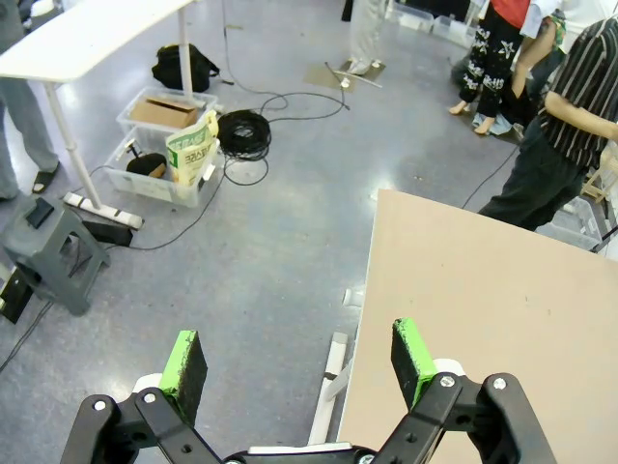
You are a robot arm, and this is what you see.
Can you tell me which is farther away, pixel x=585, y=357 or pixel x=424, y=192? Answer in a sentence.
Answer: Pixel x=424, y=192 lies farther out.
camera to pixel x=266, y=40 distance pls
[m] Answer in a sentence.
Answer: The camera is 2.81 m from pixel x=266, y=40.
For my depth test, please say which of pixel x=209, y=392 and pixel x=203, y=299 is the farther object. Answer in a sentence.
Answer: The farther one is pixel x=203, y=299.
